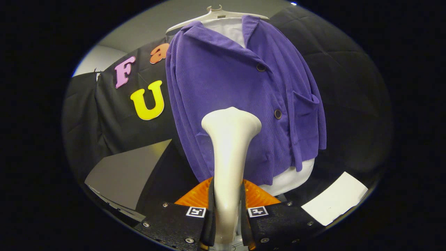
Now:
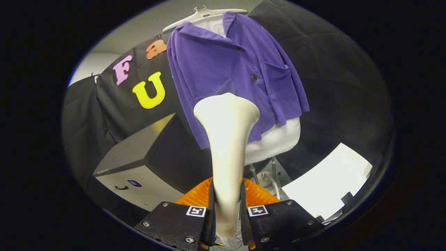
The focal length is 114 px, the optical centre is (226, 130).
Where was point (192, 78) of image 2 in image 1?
[194, 103]
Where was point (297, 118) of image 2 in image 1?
[312, 159]
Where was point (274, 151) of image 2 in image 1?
[282, 190]
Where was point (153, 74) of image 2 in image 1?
[154, 82]
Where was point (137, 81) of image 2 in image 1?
[136, 87]
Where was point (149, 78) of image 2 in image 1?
[149, 86]
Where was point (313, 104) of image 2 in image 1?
hidden
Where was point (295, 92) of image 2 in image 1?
[317, 130]
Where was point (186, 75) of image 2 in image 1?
[187, 98]
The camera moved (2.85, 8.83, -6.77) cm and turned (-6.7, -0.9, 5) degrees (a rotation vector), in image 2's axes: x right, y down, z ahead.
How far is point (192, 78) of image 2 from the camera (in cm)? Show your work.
In image 1: (194, 103)
Lens distortion: too large to triangulate
Depth ≈ 29.8 cm
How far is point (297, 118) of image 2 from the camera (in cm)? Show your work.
In image 1: (312, 159)
Lens distortion: too large to triangulate
Depth ≈ 32.3 cm
